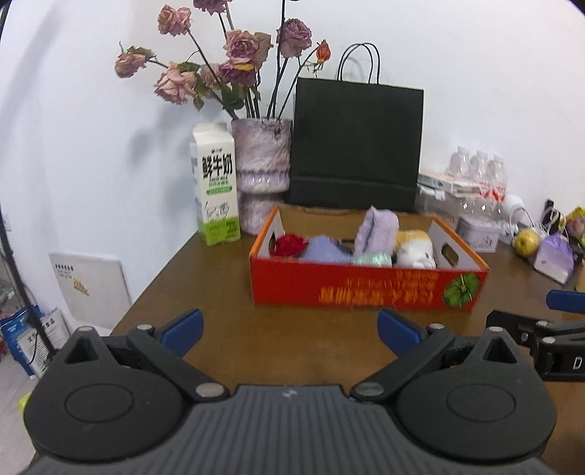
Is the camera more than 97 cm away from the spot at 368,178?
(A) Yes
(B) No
B
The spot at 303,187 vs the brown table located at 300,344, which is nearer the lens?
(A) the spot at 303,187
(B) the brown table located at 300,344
B
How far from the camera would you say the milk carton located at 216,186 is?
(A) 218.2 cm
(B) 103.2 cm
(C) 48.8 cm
C
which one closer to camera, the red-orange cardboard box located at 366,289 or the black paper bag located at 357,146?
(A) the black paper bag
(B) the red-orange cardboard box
B
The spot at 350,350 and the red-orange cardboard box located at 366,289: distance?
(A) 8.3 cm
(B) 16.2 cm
A
